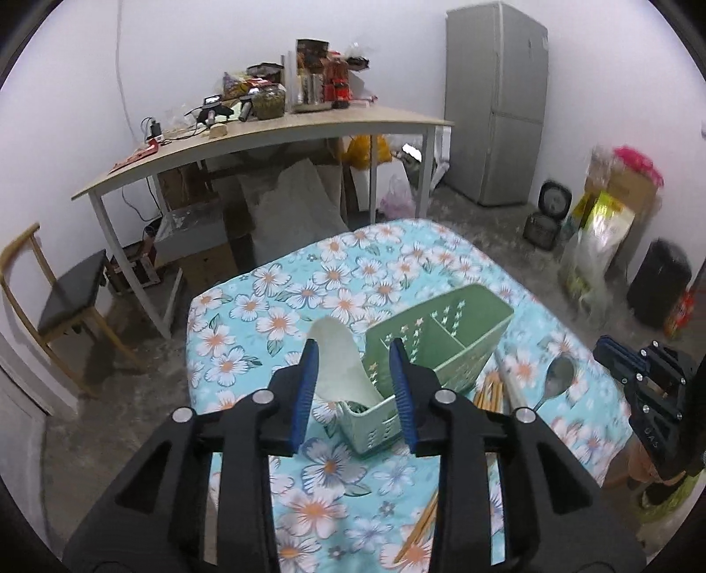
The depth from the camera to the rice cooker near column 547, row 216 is 1463mm.
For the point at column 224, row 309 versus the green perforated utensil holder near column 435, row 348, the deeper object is the point at column 224, row 309.
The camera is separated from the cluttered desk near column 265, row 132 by 606mm.
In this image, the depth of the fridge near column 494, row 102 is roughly 1346mm.
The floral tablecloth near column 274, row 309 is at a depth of 423mm.
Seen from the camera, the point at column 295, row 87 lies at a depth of 910mm.
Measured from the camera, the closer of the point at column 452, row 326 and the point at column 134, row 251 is the point at column 452, row 326.
